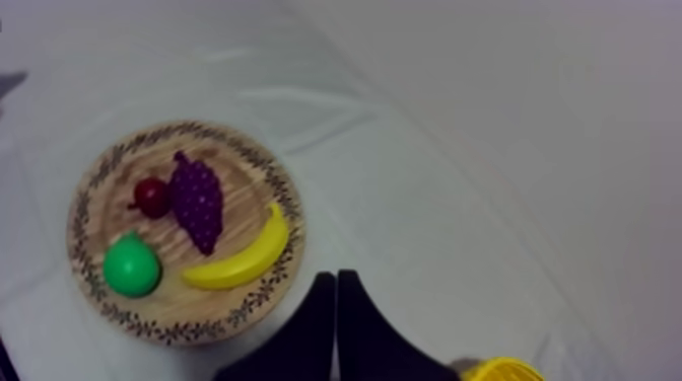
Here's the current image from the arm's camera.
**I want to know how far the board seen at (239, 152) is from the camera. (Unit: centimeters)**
Approx. 50.9cm

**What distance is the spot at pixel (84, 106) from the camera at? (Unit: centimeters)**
Approx. 47.5cm

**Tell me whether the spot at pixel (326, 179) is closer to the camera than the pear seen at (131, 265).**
No

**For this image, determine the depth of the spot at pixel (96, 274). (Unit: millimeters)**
Approx. 378mm

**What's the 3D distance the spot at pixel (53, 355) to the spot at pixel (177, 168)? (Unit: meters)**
Approx. 0.274m

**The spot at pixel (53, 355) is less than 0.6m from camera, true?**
Yes

